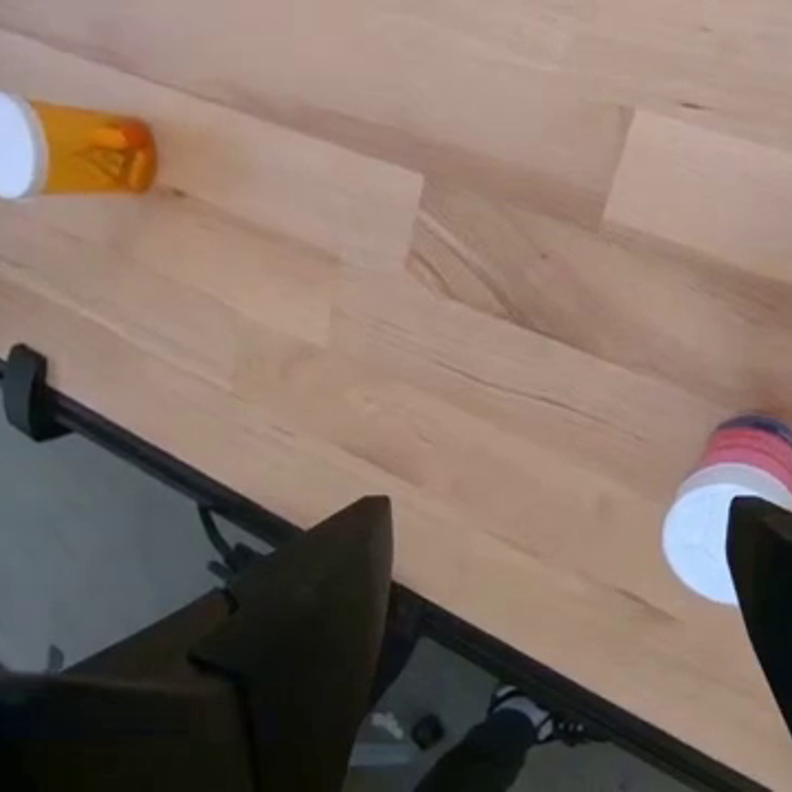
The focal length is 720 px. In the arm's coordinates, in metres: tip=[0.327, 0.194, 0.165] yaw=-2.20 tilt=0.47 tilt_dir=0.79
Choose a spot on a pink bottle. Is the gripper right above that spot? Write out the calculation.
Pink bottle: pixel (705, 535)
Spot straight below the gripper: (748, 329)
Offset right in the picture ≈ 0.005 m, after correcting for the viewing angle (in raw pixels, the point is left of the landing spot)
Offset up in the picture ≈ -0.046 m
Picture right, in the arm's axes = (cos(yaw), sin(yaw)) = (cos(-2.20), sin(-2.20)) = (-0.589, -0.808)
Picture up, in the arm's axes = (-sin(yaw), cos(yaw)) = (0.808, -0.589)
Move = offset right · picture right + offset up · picture up = 0.005 · (-0.589, -0.808) + (-0.046) · (0.808, -0.589) = (-0.040, 0.023) m
Goal = tip + move = (0.327, 0.194) + (-0.040, 0.023) = (0.287, 0.217) m
Length of the move = √((-0.040)² + 0.023²) = 0.046 m
Lined up (within 0.02 m)? 0.046 ≥ 0.02, so no
